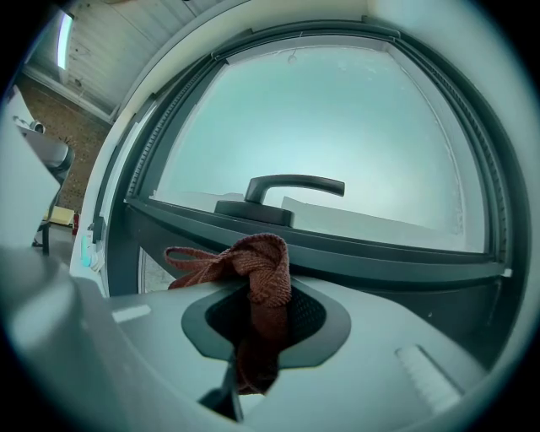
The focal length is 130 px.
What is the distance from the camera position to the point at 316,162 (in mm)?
191

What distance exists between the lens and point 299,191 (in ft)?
0.621

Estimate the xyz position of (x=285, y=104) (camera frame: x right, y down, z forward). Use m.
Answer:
(0.038, -0.245, 0.239)

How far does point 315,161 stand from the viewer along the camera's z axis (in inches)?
7.58

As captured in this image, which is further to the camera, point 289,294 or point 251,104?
point 251,104

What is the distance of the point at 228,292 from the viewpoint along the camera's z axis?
6.8 centimetres

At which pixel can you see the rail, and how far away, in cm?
(380,262), 7.7 cm

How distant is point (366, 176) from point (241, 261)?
205mm

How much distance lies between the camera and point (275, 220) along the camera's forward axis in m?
0.150

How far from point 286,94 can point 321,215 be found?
0.305 meters

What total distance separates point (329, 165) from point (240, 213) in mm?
154

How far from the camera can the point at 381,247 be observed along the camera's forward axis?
9.2 centimetres

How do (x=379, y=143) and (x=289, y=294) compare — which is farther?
(x=379, y=143)

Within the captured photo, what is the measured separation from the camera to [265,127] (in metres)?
0.240

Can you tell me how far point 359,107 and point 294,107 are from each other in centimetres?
13.8

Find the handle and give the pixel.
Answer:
[292, 180]

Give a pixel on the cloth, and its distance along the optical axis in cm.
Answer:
(260,279), 7.7 cm

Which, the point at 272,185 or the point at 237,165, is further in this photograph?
the point at 237,165

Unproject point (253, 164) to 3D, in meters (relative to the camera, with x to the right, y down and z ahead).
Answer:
(-0.028, -0.086, 0.228)

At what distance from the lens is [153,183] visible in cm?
32.6
